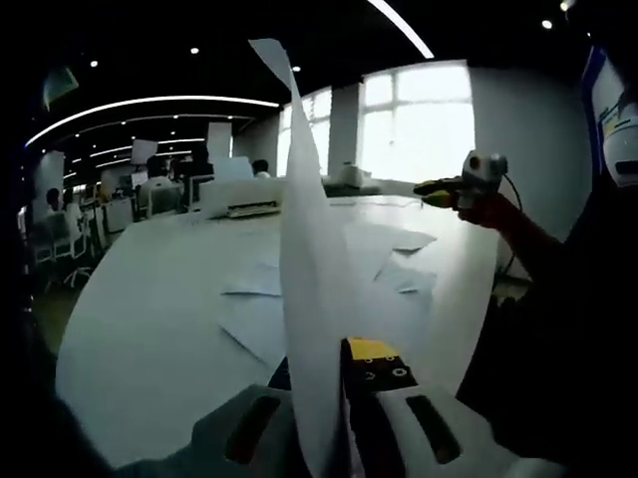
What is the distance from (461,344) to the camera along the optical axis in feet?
0.596

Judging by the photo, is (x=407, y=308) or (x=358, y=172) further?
(x=358, y=172)

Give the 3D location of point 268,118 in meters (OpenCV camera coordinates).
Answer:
(-1.706, -3.094, 4.514)

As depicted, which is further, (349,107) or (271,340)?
(349,107)

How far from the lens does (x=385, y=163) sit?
2.790m

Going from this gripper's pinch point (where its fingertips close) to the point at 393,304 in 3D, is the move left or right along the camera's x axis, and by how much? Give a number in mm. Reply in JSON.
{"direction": "right", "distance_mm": 80}

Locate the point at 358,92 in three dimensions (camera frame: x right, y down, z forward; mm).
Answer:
(358, -2319, 2702)

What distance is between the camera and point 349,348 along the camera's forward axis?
9.1 centimetres

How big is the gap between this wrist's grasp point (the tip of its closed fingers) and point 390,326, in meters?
0.128

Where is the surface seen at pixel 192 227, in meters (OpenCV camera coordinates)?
(-0.493, -0.041, 0.604)

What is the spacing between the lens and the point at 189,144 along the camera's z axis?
15.264 feet

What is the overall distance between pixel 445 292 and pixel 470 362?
0.489ft

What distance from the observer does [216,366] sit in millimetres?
143

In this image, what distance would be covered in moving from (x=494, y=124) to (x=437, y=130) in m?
0.776

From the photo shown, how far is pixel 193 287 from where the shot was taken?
0.872ft

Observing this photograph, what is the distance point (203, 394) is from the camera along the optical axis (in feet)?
0.359

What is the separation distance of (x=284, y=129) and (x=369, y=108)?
7.457 feet

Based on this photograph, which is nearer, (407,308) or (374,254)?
(407,308)

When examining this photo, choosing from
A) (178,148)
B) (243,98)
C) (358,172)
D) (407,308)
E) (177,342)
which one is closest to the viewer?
(177,342)

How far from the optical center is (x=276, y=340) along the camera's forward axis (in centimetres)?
19.2

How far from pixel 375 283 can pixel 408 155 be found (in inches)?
104.48

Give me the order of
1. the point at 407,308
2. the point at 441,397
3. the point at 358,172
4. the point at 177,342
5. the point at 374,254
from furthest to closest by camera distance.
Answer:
the point at 358,172 > the point at 374,254 > the point at 407,308 > the point at 177,342 > the point at 441,397

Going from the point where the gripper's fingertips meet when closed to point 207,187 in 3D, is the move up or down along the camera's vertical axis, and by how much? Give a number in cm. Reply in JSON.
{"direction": "up", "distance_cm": 25.4}

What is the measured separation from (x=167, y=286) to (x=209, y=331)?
0.490 ft

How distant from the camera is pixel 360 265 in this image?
386 mm

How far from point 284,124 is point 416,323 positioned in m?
4.964

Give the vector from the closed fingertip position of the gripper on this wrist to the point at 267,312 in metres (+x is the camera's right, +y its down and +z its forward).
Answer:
(-0.080, 0.038, 0.112)
